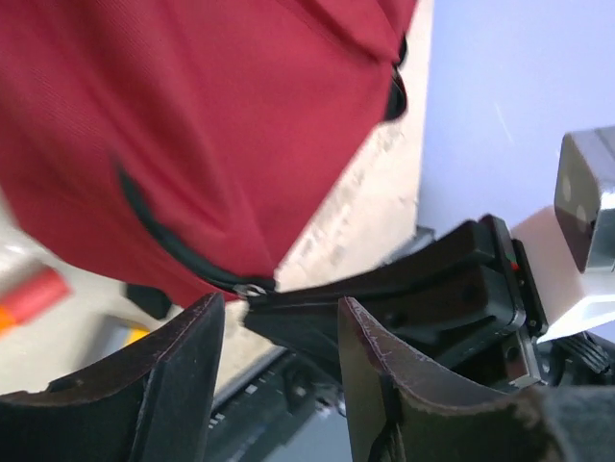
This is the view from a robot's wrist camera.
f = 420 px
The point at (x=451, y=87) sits 617 millimetres from the camera.
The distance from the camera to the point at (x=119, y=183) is 160 millimetres.
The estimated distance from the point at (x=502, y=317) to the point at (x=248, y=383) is 329 millimetres.
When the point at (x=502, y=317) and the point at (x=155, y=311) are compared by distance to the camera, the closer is the point at (x=502, y=317).
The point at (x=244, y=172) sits 262 millimetres from the camera.
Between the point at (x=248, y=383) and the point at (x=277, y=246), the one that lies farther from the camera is the point at (x=248, y=383).
